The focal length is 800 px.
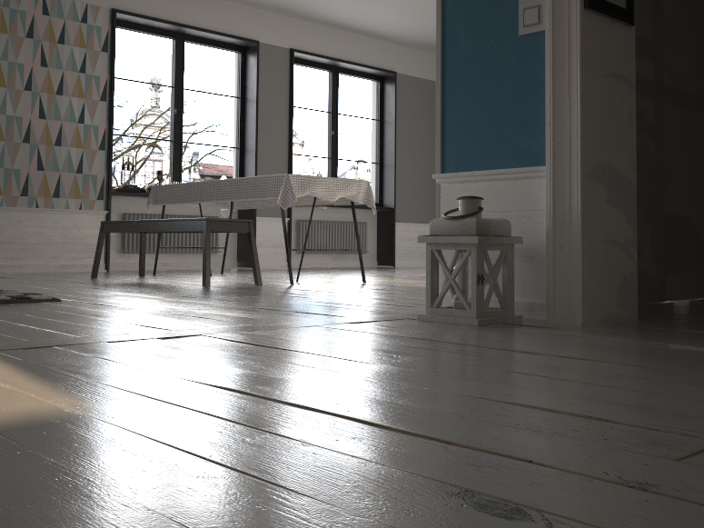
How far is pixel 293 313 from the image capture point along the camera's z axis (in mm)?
3342

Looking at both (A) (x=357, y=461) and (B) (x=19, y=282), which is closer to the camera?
(A) (x=357, y=461)

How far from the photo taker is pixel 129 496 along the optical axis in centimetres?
93

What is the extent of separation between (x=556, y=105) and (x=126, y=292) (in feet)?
9.22

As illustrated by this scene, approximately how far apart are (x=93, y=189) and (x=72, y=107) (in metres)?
0.81

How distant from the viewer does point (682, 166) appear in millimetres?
4509

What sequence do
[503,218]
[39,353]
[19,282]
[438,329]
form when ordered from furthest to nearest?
[19,282]
[503,218]
[438,329]
[39,353]

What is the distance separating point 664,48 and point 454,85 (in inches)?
64.6

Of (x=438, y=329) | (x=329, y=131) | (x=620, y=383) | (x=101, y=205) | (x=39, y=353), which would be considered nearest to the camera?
(x=620, y=383)

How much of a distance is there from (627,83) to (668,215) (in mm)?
1437

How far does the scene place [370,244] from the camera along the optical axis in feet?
35.5

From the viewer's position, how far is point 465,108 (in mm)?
3362

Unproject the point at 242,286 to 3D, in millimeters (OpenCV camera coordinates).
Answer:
(-730, 150, 5398)

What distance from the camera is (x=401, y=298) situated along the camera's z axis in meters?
4.37

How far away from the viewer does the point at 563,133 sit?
2988mm

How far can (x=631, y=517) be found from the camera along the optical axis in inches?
34.8

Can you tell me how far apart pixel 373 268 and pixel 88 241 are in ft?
12.1

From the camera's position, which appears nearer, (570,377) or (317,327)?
(570,377)

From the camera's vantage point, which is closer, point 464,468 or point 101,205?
point 464,468

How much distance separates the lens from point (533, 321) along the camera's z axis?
3107 millimetres

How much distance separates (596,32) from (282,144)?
663 centimetres

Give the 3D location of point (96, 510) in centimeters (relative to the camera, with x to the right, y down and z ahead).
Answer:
(-27, 26, 88)

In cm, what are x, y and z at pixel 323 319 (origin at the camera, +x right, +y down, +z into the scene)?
(-11, 21, 309)
